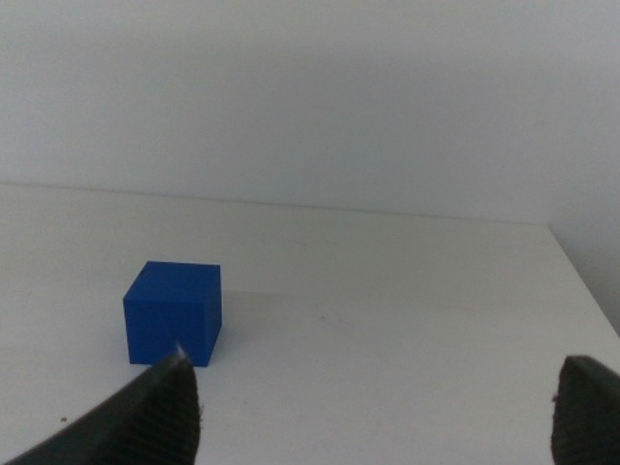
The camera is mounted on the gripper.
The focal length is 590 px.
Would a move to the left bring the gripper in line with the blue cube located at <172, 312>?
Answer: Yes
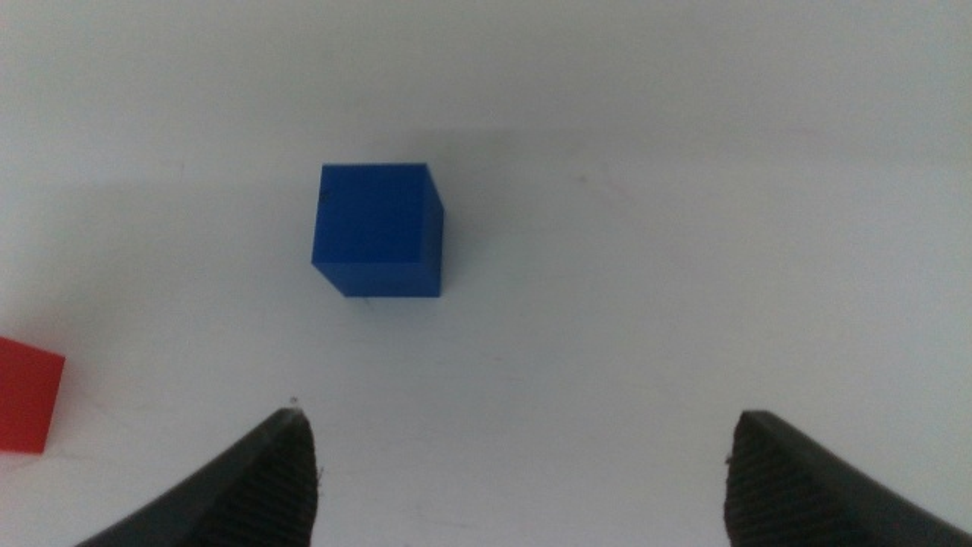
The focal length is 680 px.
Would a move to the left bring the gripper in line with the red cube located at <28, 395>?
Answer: Yes
